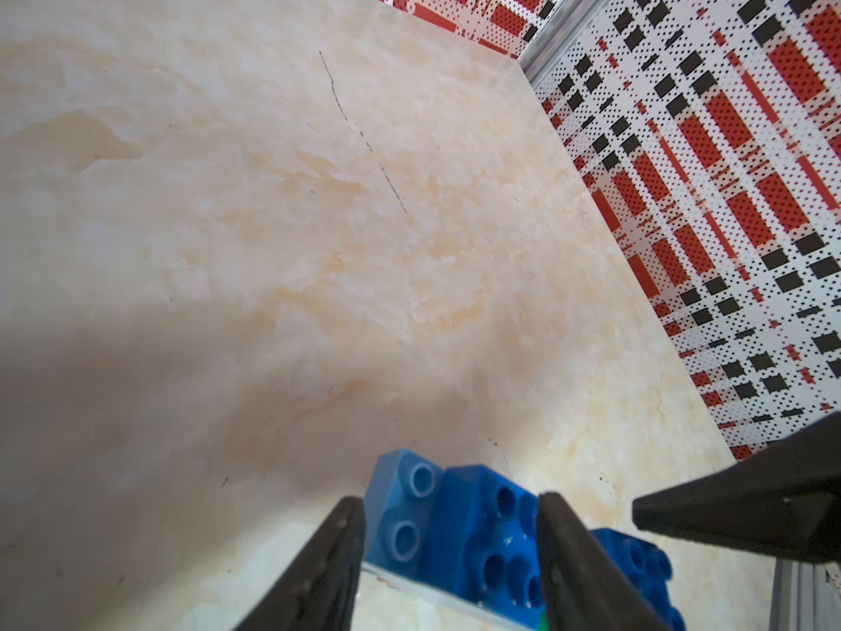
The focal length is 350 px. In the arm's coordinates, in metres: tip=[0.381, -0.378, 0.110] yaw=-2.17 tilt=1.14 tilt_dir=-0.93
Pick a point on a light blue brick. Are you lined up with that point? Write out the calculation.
Light blue brick: pixel (402, 514)
Going straight down, the gripper lands at: (416, 516)
Offset right in the picture ~ -0.004 m
Offset up in the picture ~ 0.000 m
Picture right, in the arm's axes = (cos(yaw), sin(yaw)) = (cos(-2.17), sin(-2.17)) = (-0.564, -0.826)
Picture up, in the arm's axes = (-sin(yaw), cos(yaw)) = (0.826, -0.564)
Move = offset right * picture right + offset up * picture up = -0.004 * (-0.564, -0.826) + 0.000 * (0.826, -0.564) = (0.002, 0.003) m
Target = tip + move = (0.381, -0.378) + (0.002, 0.003) = (0.383, -0.375) m
Length of the move = sqrt(0.002**2 + 0.003**2) = 0.004 m
Lined up (within 0.02 m)? 0.004 < 0.02, so yes
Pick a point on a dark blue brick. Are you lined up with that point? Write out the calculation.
Dark blue brick: pixel (484, 541)
Going straight down, the gripper lands at: (416, 516)
Offset right in the picture ~ 0.014 m
Offset up in the picture ~ -0.006 m
Picture right, in the arm's axes = (cos(yaw), sin(yaw)) = (cos(-2.17), sin(-2.17)) = (-0.564, -0.826)
Picture up, in the arm's axes = (-sin(yaw), cos(yaw)) = (0.826, -0.564)
Move = offset right * picture right + offset up * picture up = 0.014 * (-0.564, -0.826) + (-0.006) * (0.826, -0.564) = (-0.013, -0.008) m
Target = tip + move = (0.381, -0.378) + (-0.013, -0.008) = (0.368, -0.386) m
Length of the move = sqrt((-0.013)**2 + (-0.008)**2) = 0.015 m
Lined up (within 0.02 m)? 0.015 < 0.02, so yes
